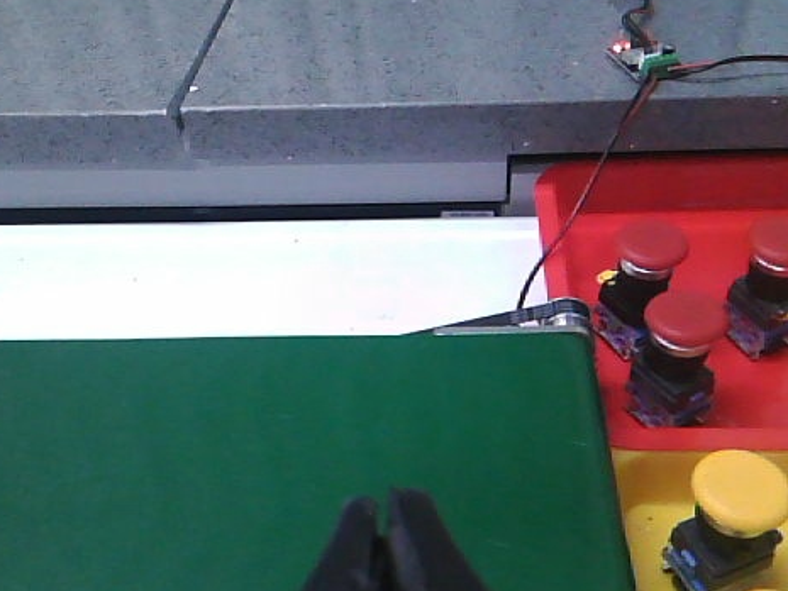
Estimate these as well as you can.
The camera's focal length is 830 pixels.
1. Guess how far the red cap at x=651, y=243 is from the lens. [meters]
Maybe 0.440 m.
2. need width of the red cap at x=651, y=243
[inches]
1.4 in, roughly.
